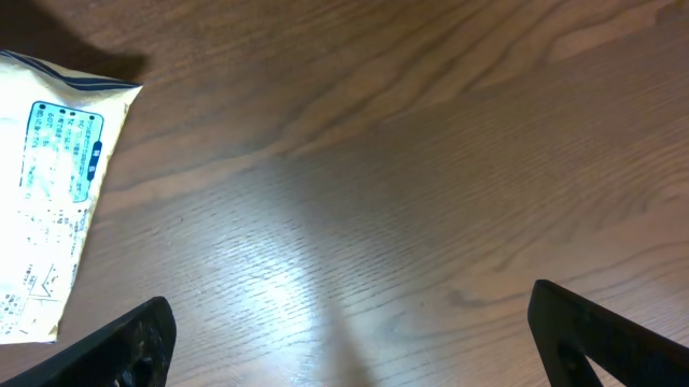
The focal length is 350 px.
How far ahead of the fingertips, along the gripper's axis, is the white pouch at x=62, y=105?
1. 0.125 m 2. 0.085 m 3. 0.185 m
1.
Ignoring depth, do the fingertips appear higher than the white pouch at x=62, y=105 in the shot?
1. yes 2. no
2.
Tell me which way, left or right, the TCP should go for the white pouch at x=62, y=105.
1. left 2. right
1.
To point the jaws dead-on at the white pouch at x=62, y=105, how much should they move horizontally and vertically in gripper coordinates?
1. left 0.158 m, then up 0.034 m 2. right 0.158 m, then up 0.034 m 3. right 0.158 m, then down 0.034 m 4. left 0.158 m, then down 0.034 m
1.
